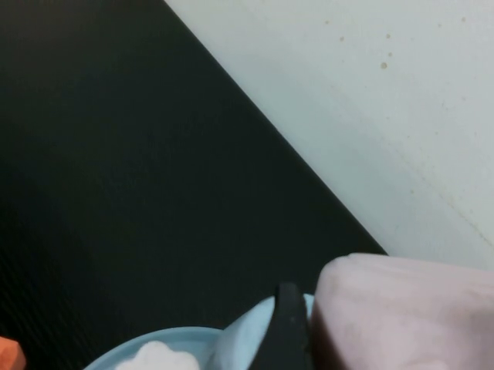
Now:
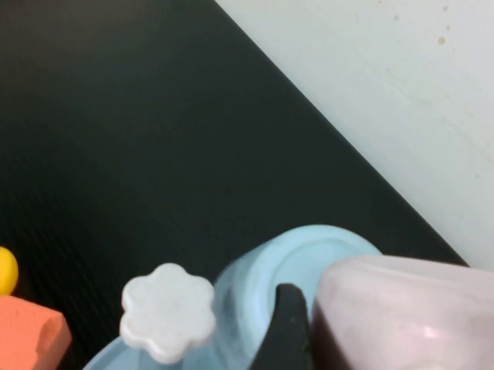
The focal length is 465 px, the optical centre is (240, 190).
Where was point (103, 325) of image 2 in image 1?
[58, 348]
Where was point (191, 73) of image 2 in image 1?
[139, 78]
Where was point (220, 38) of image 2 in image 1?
[168, 40]
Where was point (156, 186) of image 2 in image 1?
[107, 201]
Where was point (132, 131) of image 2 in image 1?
[80, 141]
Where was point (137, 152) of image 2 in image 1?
[86, 164]
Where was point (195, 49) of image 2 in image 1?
[143, 52]
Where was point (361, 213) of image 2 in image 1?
[306, 222]
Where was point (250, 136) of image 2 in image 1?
[200, 146]
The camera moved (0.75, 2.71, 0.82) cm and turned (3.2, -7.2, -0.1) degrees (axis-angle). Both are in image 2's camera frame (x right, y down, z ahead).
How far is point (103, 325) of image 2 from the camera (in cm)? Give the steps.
Match in image 1: (58, 348)
Lens distortion: small
Corrected for the turn = (58, 348) rotated by (-3.2, 7.2, 0.1) degrees = (119, 370)
Shift in y = 370 - 325 = 45 px
Pixels from centre = 370 - 190 = 180 px
Depth = (focal length · move down - pixels from centre · move ahead) / shift = (465 · 2.71 - 180 · 0.82) / 45 = (1260.15 - 147.6) / 45 = 1112.55 / 45 = 24.7 cm
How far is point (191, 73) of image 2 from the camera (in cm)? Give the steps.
Match in image 1: (139, 78)
Lens distortion: small
Corrected for the turn = (139, 78) rotated by (-3.2, 7.2, 0.1) degrees = (200, 107)
Shift in y = 107 - 73 = 34 px
Pixels from centre = 107 - 190 = -83 px
Depth = (focal length · move down - pixels from centre · move ahead) / shift = (465 · 2.71 - (-83) · 0.82) / 34 = (1260.15 - (-68.06)) / 34 = 1328.21 / 34 = 39.1 cm
